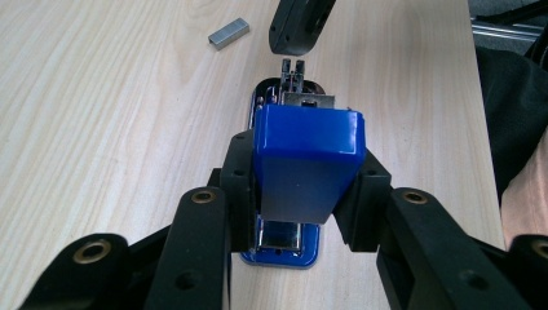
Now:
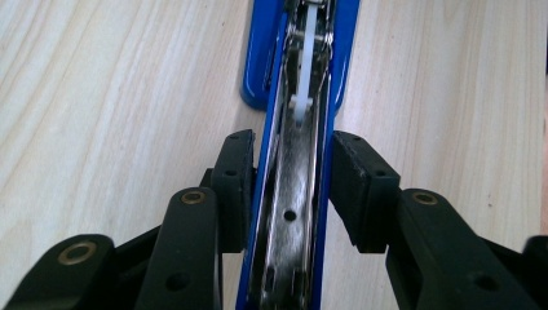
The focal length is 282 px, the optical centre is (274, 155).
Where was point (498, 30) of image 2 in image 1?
[446, 161]
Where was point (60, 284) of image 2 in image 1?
on the gripper
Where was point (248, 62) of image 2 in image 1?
hidden
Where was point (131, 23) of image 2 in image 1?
[157, 203]
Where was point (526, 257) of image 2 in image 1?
on the gripper
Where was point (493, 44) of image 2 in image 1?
[444, 174]
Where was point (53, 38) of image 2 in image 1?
[104, 222]
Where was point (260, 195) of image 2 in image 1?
moved
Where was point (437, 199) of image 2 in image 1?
on the gripper
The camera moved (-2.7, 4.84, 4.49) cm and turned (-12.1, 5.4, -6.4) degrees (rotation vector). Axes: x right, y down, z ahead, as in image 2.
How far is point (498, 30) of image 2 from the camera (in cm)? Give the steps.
Match in image 1: (446, 161)
Lens distortion: small
Corrected for the turn = (446, 161) rotated by (12.1, -5.4, 6.4) degrees = (415, 119)
Disparity in y = 119 - 30 = 89 px
Pixels from centre = 119 - 155 = -36 px
Depth = (focal length * move down - pixels from centre * move ahead) / disparity = (282 * 4.84 - (-36) * 4.49) / 89 = (1364.88 - (-161.64)) / 89 = 1526.52 / 89 = 17.2 cm
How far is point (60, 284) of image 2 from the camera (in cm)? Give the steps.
Match in image 1: it moves with the camera, so can't triangulate
Estimated depth ≈ 4.8 cm
